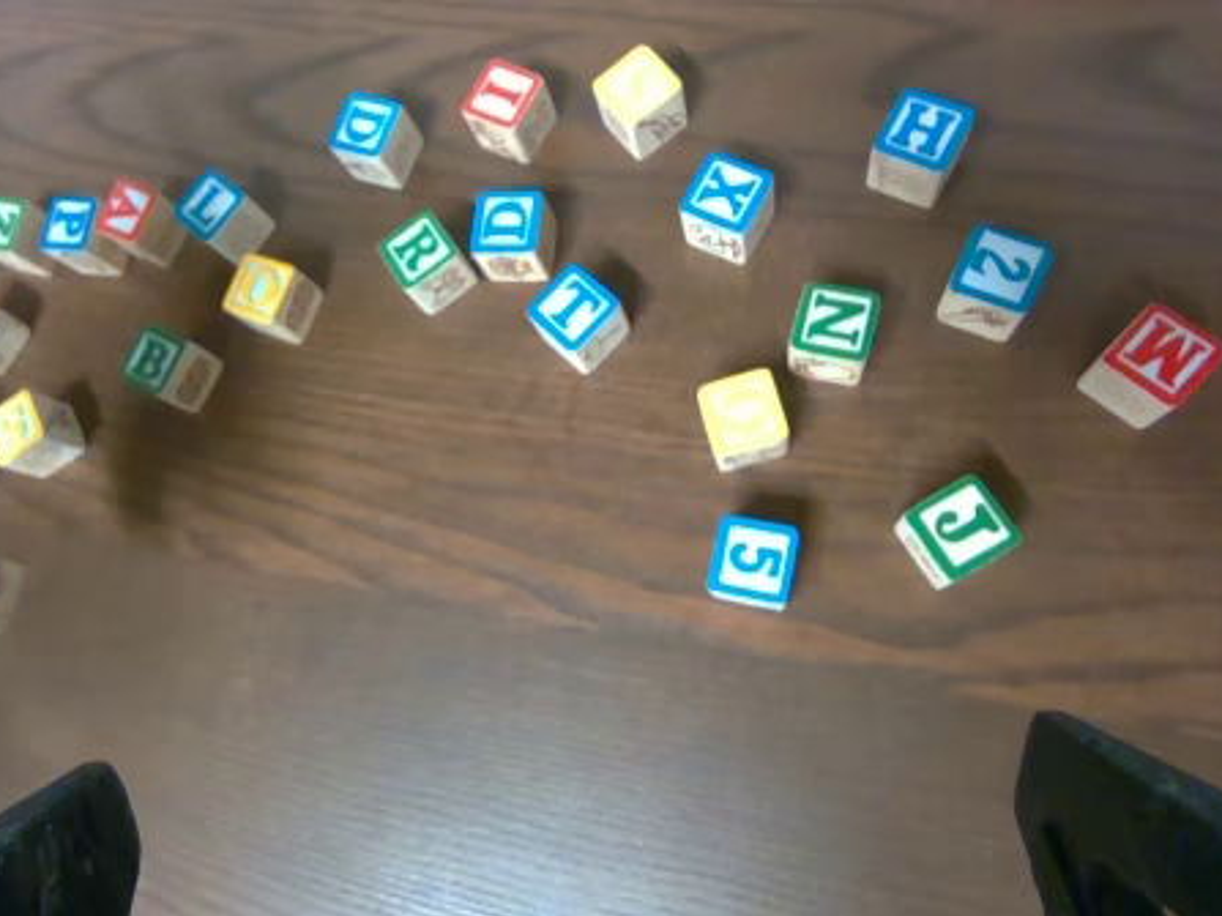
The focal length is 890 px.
Suppose the frame were flipped horizontally; would the blue-lettered cube near [753, 572] then be rightward of the block near [1160, 359]?
Yes
With only rightward moves allowed in the camera's view, which of the block near [1160, 359] or the yellow cube near [739, 397] should be moved to close the gap between them?
The yellow cube
